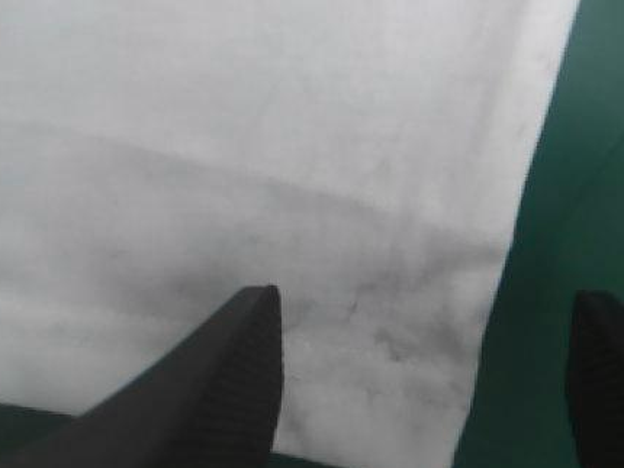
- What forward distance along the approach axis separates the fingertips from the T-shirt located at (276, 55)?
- 1.9 centimeters
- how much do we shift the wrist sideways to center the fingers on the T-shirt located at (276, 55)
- 2.6 centimeters to the left
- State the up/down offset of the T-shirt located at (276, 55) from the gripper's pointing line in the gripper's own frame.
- 4.5 centimeters up
